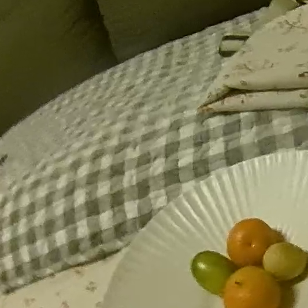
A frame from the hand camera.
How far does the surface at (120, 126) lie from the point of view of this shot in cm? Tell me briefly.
About 50.8 cm.
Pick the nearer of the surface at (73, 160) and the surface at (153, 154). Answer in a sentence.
The surface at (153, 154) sits closer.
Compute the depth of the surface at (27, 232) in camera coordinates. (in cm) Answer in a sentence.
The surface at (27, 232) sits about 47.5 cm away.
